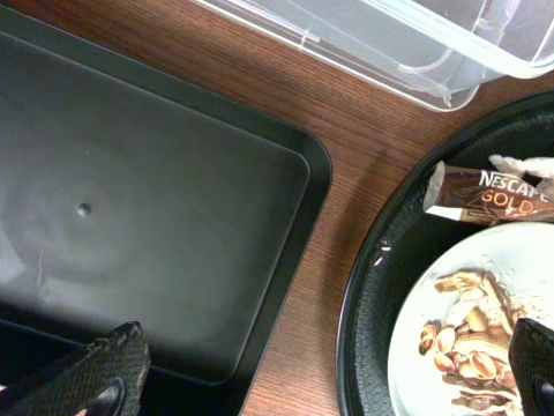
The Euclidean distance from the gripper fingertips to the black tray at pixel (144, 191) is 0.191 m.
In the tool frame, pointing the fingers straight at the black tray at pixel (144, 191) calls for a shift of 0.119 m left and 0.023 m down.
